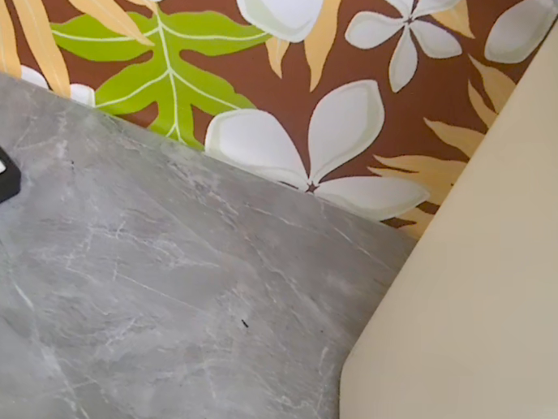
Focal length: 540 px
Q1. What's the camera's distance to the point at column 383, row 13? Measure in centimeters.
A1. About 47.9 centimeters

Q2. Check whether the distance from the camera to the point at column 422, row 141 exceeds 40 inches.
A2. No

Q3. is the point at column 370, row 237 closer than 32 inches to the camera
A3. Yes

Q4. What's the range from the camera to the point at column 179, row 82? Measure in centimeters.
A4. About 52.2 centimeters

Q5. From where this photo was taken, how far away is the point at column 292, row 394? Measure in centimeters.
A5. About 35.4 centimeters

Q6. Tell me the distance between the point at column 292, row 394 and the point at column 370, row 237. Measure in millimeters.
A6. About 207 millimeters

